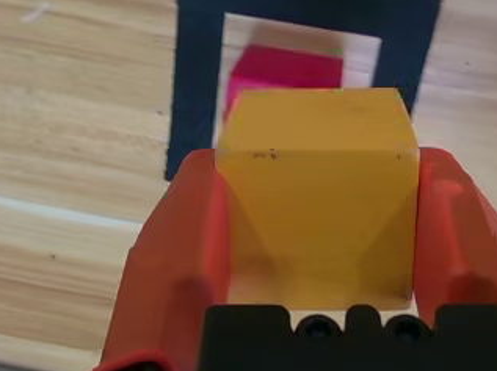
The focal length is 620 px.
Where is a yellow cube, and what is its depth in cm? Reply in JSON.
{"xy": [319, 163], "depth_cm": 12.4}
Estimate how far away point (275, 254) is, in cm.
13.4
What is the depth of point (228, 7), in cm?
24.4
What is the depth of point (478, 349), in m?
0.08
